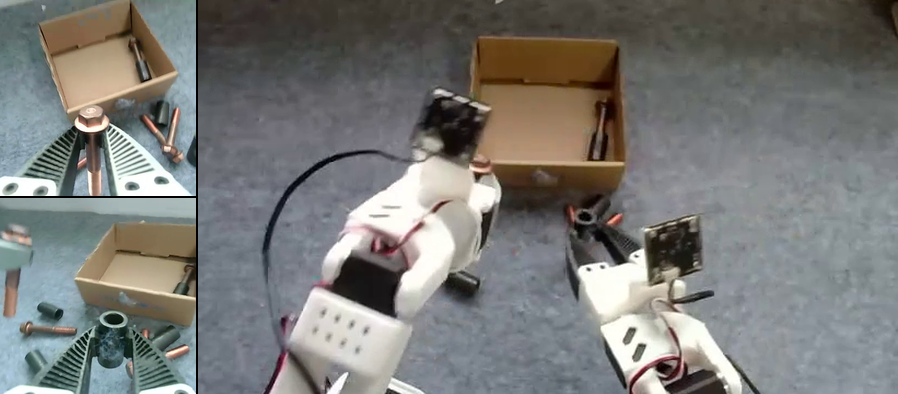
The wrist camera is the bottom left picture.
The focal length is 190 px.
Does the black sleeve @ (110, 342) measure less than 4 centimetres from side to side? yes
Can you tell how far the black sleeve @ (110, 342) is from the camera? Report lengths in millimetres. 109 millimetres
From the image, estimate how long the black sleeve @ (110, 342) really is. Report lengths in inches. 1.4 inches
